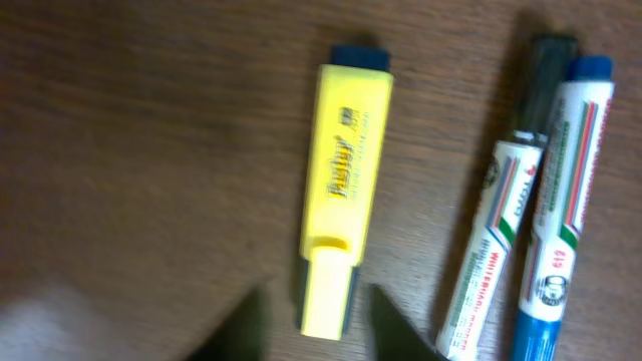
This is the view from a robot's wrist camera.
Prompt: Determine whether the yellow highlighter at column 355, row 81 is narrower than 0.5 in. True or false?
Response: false

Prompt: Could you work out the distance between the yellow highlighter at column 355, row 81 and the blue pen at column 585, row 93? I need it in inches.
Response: 3.1

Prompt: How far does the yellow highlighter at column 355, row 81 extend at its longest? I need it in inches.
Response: 4.6

